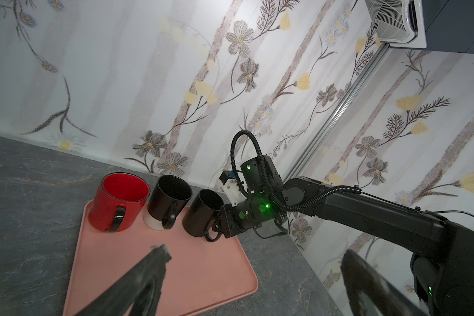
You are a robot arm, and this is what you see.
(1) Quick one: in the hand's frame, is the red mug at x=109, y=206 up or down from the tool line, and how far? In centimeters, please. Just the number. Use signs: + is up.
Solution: -14.0
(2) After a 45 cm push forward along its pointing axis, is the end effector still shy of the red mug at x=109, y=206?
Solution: No.
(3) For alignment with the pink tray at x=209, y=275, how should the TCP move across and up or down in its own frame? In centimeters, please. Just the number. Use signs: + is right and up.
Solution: [-10.0, -33.3]
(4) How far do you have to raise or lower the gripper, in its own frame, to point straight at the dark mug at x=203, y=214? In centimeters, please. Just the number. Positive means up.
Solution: -24.9
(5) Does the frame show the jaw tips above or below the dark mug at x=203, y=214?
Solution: Below.
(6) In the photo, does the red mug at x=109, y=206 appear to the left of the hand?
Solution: Yes.
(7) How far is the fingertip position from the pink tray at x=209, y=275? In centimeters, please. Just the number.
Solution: 39.8
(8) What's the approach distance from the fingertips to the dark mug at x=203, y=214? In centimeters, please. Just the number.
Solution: 29.2
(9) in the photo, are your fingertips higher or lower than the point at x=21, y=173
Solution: Lower.
